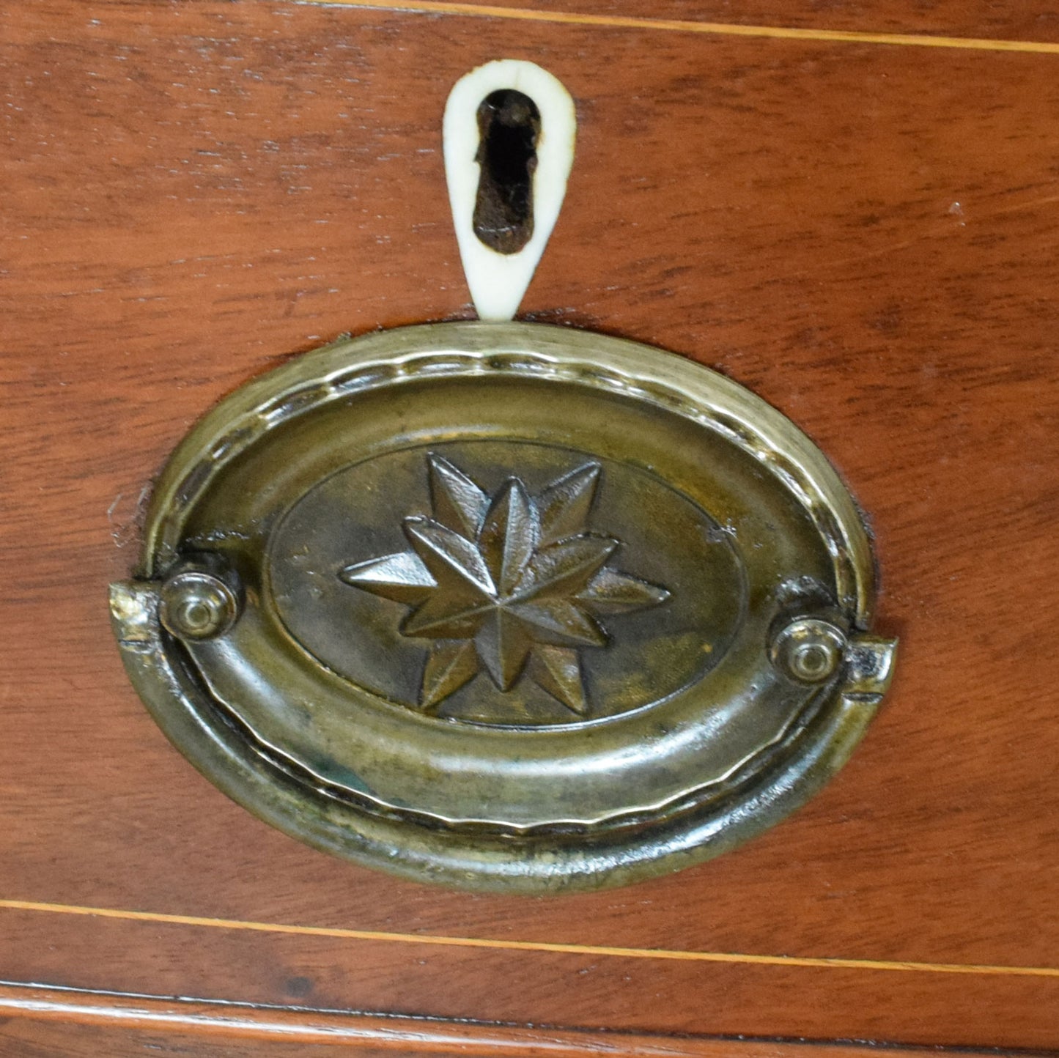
1. What is the Euclidean distance between the dark keyhole opening near <505, 168> and the oval brass backplate near <503, 609>?
5 cm
2. Judge whether the oval brass backplate lies more than 28 cm away from the camera. Return a boolean.
false
3. Does the surface at <859, 831> appear deeper in the image than the dark keyhole opening? Return a boolean.
true
4. How far does the camera sit from the ivory keyhole escutcheon?
19 cm
5. The surface at <621, 135> is how far from the camera?
18 cm
